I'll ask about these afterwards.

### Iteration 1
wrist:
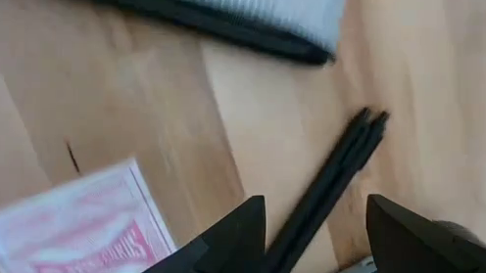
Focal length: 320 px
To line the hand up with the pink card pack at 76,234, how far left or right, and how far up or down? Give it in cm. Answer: left: 10.5, down: 2.7
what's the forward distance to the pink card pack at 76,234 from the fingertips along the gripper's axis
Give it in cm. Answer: 2.4

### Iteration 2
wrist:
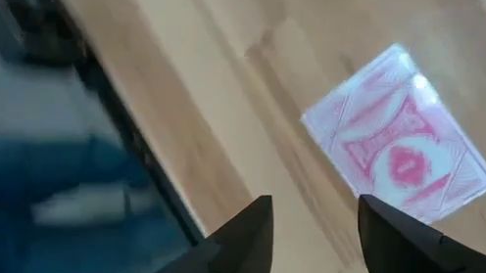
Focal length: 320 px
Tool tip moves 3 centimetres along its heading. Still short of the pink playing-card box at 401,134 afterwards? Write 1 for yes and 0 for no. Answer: 1

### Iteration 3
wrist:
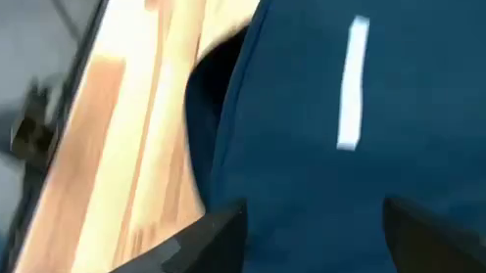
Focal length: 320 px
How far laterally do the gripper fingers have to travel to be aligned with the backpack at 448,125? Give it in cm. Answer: right: 9.4
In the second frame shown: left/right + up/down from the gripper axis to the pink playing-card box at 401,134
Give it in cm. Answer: right: 5.0, up: 0.6
